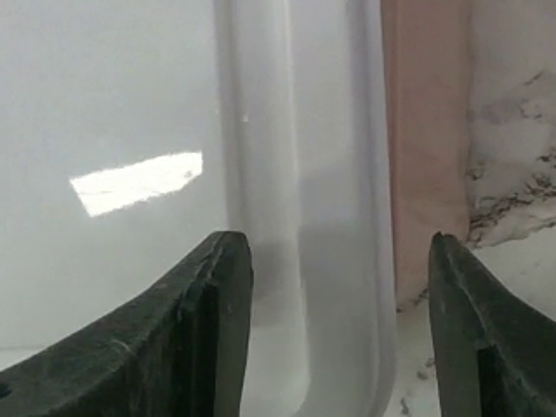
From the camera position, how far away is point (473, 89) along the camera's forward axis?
308mm

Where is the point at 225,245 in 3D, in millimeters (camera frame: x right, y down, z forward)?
(-9, 6, 135)

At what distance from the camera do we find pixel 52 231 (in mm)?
171

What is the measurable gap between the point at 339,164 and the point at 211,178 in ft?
0.09

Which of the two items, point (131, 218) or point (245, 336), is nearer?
point (245, 336)

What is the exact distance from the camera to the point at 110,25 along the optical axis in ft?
0.52

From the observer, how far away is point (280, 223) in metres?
0.16

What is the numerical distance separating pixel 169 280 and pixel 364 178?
5.0cm

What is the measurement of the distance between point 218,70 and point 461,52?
18.0cm

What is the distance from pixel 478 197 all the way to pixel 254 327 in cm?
17.1

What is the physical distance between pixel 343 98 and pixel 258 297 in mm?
46

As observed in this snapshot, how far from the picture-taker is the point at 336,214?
15.3 centimetres

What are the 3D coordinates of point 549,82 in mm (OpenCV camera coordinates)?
(110, -51, 291)

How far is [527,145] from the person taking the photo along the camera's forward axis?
0.970ft

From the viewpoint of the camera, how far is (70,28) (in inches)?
6.33

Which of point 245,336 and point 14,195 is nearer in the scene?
point 245,336

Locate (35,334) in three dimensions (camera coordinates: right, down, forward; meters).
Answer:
(-0.053, 0.028, 0.177)

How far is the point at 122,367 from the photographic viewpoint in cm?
8.5

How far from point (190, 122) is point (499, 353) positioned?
9.4cm

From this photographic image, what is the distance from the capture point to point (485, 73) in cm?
30.5
